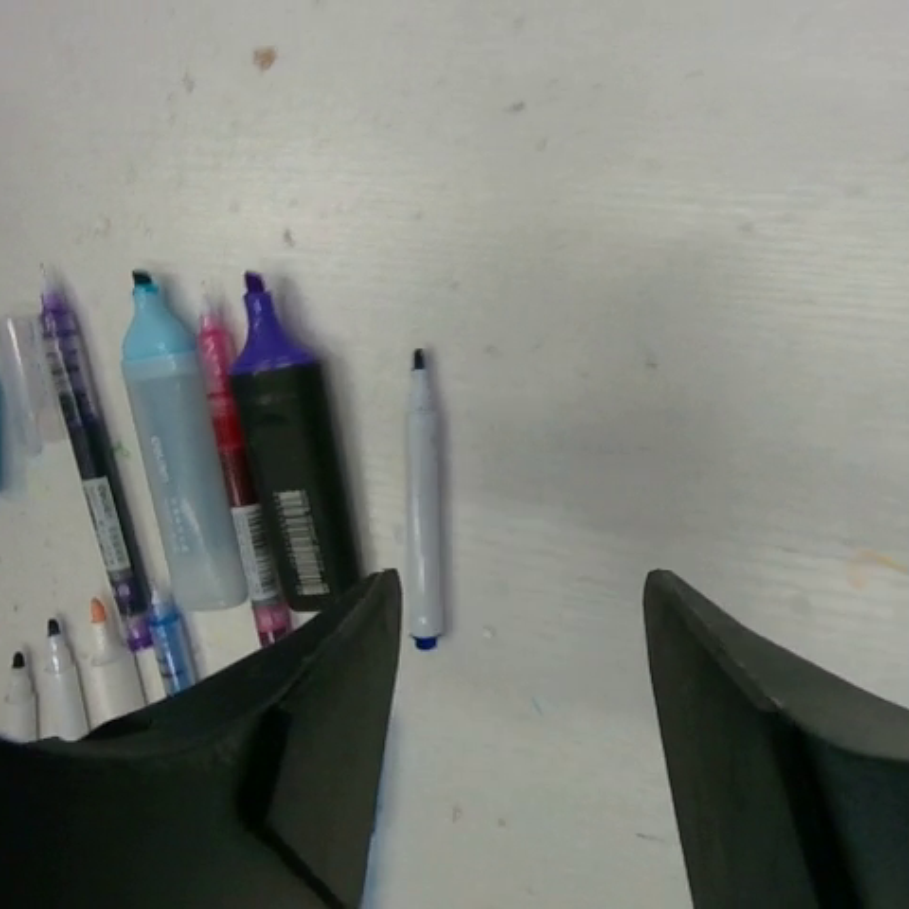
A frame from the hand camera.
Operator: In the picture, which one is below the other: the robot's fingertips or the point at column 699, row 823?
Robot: The point at column 699, row 823 appears below the robot's fingertips in the picture.
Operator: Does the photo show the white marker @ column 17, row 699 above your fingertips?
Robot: No.
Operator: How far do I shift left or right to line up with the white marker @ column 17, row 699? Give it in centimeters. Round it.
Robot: 18 centimeters to the left to line up with the white marker @ column 17, row 699.
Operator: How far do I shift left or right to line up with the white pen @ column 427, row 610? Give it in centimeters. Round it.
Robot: 3 centimeters to the left to line up with the white pen @ column 427, row 610.
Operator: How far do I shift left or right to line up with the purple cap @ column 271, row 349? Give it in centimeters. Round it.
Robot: 7 centimeters to the left to line up with the purple cap @ column 271, row 349.
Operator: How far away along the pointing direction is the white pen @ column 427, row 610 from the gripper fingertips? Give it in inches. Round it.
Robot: Roughly 1 inch.
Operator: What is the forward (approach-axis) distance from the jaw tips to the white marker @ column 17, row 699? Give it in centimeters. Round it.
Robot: 2 centimeters more.
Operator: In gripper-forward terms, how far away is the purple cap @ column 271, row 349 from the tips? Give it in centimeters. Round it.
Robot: About 7 centimeters along the axis.
